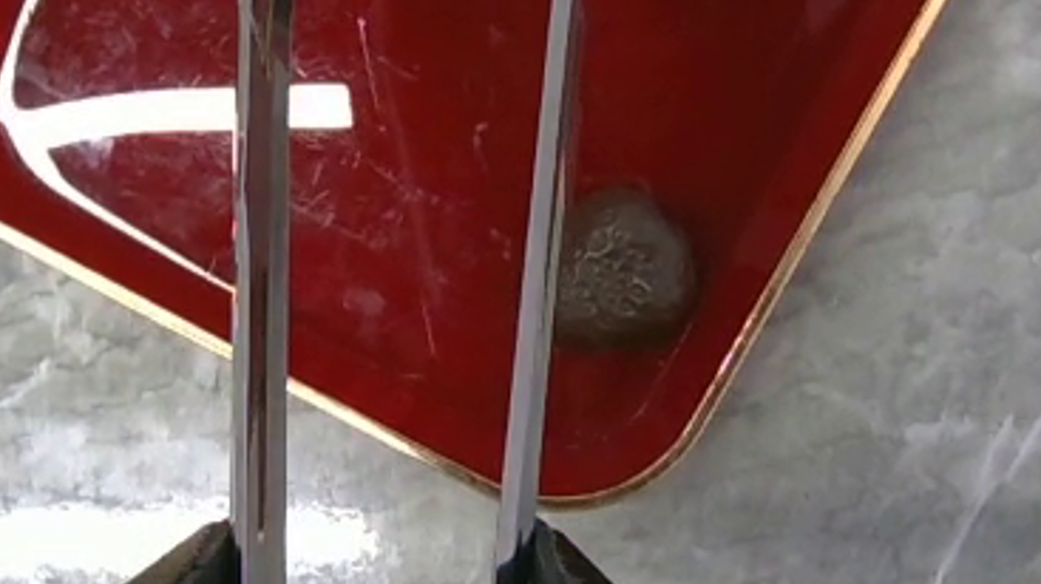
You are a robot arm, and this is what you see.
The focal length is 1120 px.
**How much distance separates the camera from the dark round chunk at (628,290) (cm)? Say it as you would aloud.**
twenty centimetres

**Is the width of the dark round chunk at (628,290) above 4 centimetres? (Y/N)**
N

